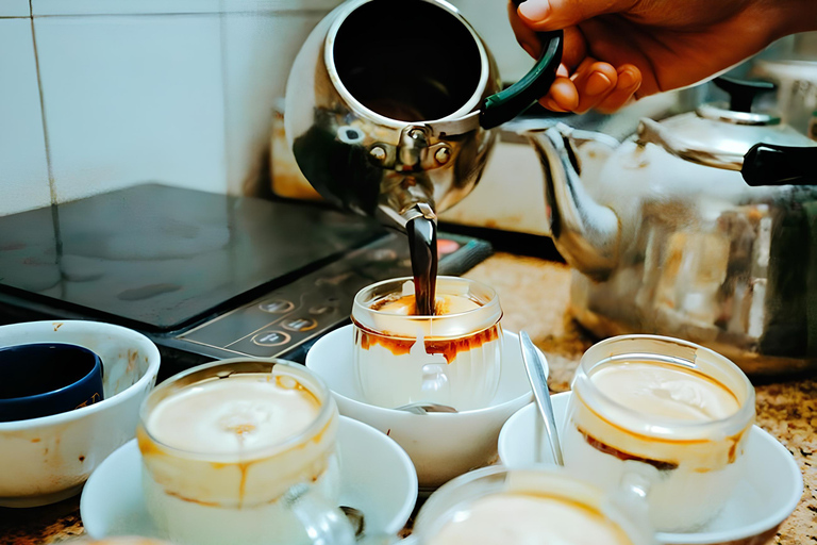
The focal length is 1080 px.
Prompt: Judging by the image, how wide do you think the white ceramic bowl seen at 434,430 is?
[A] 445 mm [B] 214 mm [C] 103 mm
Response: C

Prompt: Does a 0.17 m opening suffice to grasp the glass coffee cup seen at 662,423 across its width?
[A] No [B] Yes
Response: B

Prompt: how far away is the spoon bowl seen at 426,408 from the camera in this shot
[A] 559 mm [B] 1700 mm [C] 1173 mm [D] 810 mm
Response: A

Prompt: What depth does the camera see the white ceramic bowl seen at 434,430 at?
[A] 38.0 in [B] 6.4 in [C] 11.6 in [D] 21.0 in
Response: D

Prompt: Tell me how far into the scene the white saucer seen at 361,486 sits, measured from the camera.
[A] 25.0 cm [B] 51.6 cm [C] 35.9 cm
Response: B

